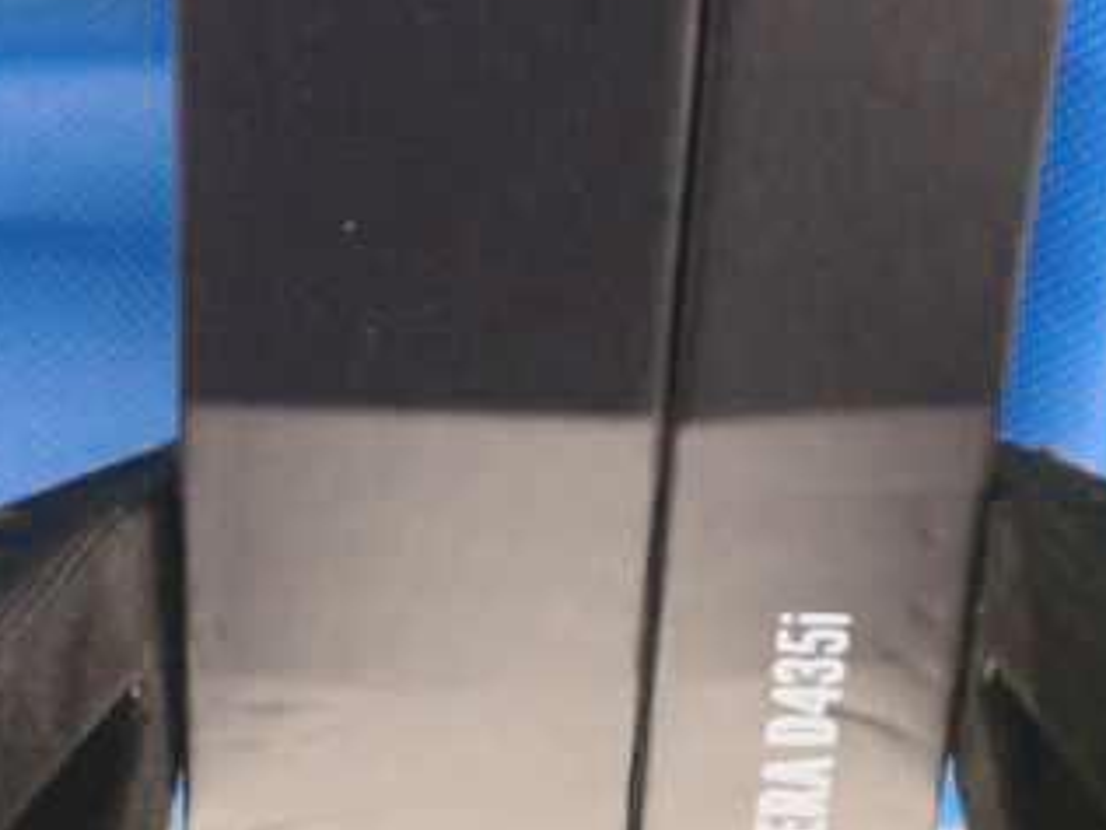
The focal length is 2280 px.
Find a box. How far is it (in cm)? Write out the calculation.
Pixel: (631, 390)
Edge pixels: (183, 358), (1006, 358)
Span in the image = 1006 - 183 = 823 px
Physical span ≈ 5.1 cm
Distance = focal length × physical span / span in the image = 2280 × 5.1 / 823 = 14.1 cm
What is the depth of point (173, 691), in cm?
15.3
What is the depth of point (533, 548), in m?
0.146
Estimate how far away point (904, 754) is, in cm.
15.3
